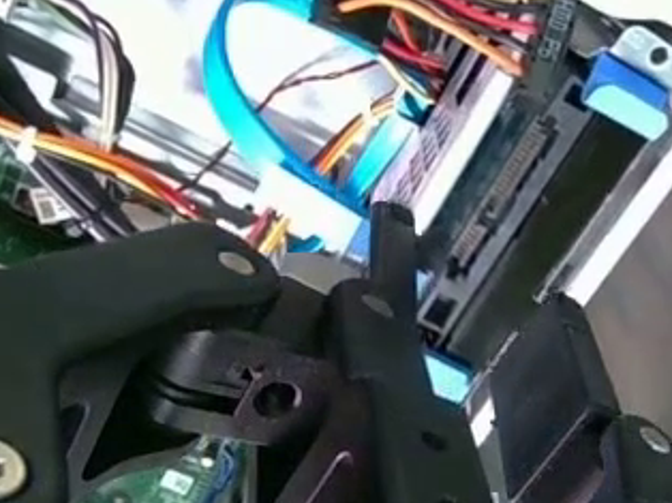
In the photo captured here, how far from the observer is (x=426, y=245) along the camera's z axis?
18.9cm

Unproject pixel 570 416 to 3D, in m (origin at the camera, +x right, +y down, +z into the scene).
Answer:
(0.036, 0.025, 0.126)

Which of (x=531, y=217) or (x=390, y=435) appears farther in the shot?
(x=531, y=217)

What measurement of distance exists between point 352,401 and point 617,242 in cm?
10.3

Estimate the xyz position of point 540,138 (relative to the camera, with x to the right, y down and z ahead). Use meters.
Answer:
(0.042, -0.023, 0.174)

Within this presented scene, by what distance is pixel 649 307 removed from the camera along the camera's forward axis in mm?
270

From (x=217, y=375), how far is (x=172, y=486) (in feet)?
0.99

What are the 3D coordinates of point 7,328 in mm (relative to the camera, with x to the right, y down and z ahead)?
(-32, 8, 84)

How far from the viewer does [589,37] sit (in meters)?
0.16

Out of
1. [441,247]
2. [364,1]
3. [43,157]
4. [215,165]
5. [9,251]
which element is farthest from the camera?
[215,165]

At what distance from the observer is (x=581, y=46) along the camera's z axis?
162mm

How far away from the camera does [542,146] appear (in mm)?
174

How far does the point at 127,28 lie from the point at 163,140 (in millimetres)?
42

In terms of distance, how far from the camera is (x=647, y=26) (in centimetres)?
15.7

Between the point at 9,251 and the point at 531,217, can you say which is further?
the point at 9,251

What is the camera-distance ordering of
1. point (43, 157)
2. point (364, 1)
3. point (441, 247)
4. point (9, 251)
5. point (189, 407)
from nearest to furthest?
point (189, 407)
point (364, 1)
point (441, 247)
point (43, 157)
point (9, 251)

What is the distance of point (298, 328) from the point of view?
11.7cm

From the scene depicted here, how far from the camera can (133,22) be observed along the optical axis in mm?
319

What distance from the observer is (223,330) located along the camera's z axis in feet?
0.36

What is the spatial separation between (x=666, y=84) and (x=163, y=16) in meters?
0.20

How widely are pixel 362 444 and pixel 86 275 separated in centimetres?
3.6

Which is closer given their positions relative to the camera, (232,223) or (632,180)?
(632,180)
